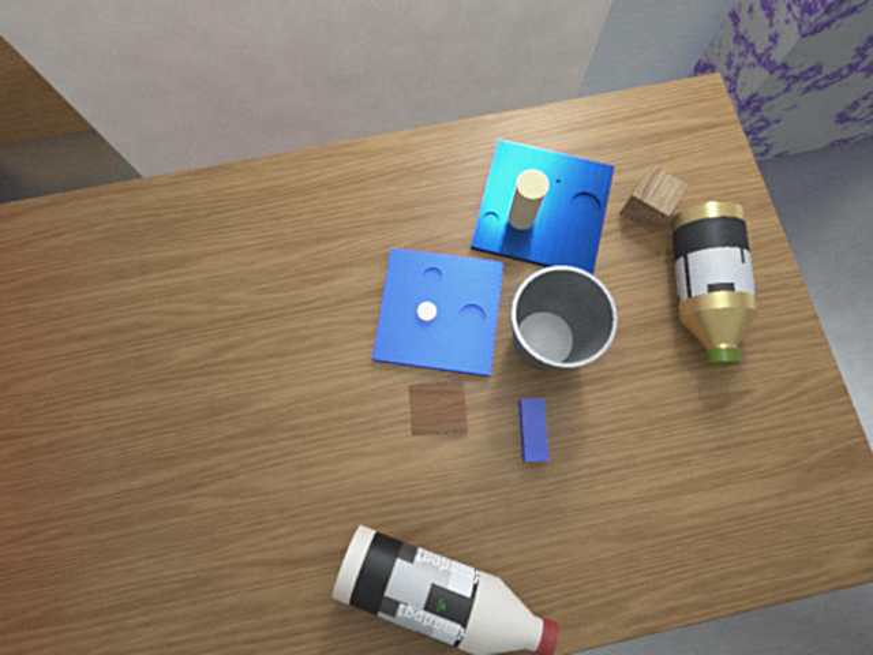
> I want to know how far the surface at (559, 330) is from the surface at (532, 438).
116 millimetres
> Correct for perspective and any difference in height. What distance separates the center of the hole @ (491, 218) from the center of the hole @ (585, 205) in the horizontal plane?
104 millimetres
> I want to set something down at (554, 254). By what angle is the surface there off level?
0°
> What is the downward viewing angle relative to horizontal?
75°
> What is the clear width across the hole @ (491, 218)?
17 millimetres
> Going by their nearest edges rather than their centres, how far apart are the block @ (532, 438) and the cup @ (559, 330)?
28 millimetres
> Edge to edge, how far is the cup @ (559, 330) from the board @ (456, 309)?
18 millimetres
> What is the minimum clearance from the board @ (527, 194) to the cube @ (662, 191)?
16 millimetres
